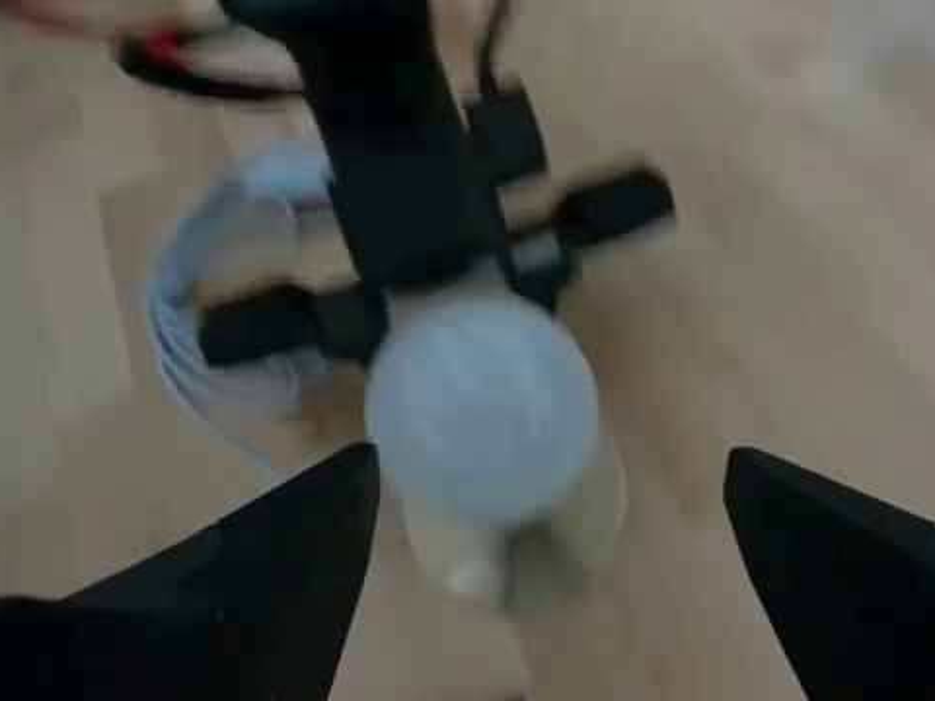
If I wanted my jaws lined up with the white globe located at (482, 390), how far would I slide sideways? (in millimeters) Roughly 13 millimeters left.
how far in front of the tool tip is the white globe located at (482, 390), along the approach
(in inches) 1.9 inches or so.
